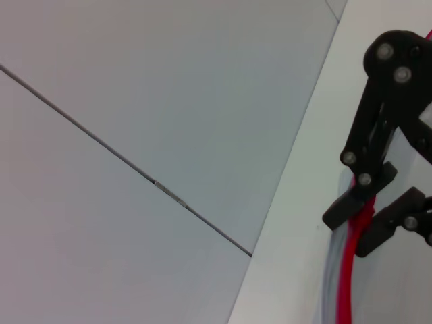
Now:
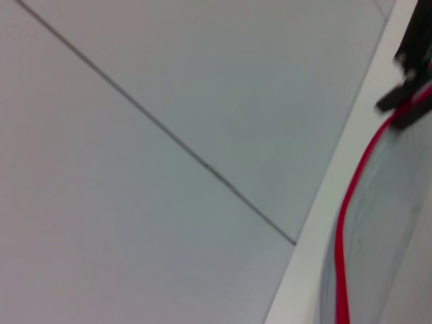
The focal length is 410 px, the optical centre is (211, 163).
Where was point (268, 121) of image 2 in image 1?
[218, 131]
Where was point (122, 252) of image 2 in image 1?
[58, 282]
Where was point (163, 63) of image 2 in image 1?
[98, 75]
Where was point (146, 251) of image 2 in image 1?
[86, 279]
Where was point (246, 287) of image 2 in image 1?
[200, 305]
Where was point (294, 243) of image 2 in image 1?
[250, 254]
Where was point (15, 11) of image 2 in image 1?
out of view
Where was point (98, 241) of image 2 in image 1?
[30, 274]
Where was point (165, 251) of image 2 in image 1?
[108, 277]
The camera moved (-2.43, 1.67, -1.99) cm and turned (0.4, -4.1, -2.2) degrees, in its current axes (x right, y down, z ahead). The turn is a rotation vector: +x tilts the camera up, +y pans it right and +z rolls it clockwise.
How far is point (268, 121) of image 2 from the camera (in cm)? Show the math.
Match in image 1: (218, 131)
Lens distortion: small
Without the rotation = (218, 131) rotated by (-0.4, 4.1, 2.2) degrees = (249, 135)
Disparity in x = 249 - 268 = -19 px
Pixels from centre = 249 - 211 = 38 px
Depth = (focal length · move right - pixels from centre · move ahead) / disparity = (410 · (-2.43) - 38 · (-1.99)) / (-19) = (-996.3 - (-75.62)) / (-19) = -920.68 / (-19) = 48.5 cm
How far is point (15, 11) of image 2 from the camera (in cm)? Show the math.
Match in image 1: out of view, so can't triangulate
Estimated depth ≈ 30.4 cm
